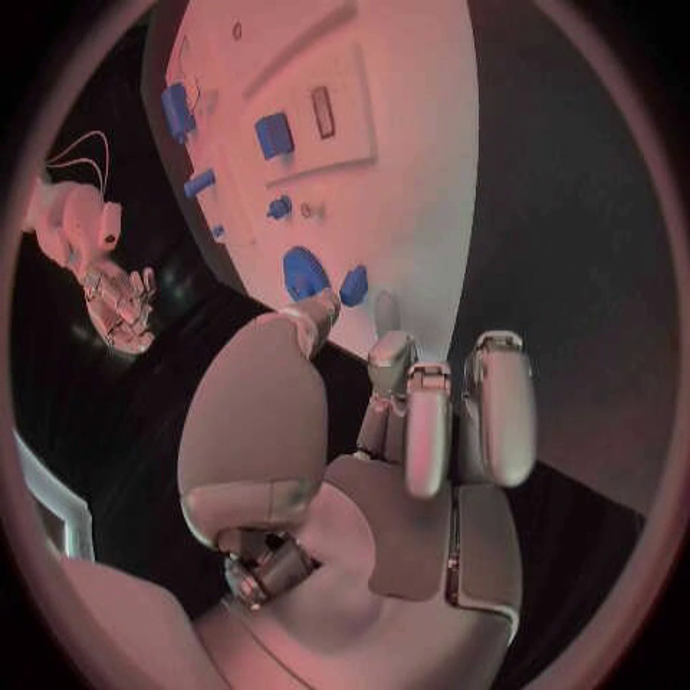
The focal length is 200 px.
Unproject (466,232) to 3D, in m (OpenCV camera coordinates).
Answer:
(0.062, -0.046, 0.083)

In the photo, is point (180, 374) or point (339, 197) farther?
point (180, 374)

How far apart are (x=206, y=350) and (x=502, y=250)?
1.121 metres

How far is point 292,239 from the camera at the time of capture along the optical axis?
0.177 meters

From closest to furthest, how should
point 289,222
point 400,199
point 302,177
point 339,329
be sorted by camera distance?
point 400,199
point 302,177
point 289,222
point 339,329

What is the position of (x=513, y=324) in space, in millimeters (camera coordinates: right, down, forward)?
(101, -9, 91)

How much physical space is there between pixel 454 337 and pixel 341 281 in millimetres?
101

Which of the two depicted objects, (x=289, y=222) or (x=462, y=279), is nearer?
(x=462, y=279)

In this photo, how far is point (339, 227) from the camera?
13.3 cm

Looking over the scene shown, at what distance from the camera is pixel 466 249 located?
88 mm

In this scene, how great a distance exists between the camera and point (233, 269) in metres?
0.362

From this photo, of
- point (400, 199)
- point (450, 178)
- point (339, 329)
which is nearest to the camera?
point (450, 178)

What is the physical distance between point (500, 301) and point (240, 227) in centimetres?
27.2

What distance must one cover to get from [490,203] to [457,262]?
0.033 meters

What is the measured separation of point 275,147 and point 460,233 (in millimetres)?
114

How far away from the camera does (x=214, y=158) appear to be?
0.164 metres

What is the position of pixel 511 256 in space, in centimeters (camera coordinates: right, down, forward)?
(8.4, -3.5, 7.4)

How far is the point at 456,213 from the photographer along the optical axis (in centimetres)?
8.0

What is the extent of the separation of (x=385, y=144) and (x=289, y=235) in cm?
12.3

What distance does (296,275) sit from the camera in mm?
182

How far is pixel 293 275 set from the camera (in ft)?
0.606

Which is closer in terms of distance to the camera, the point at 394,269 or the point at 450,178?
the point at 450,178

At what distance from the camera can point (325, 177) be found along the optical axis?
111mm
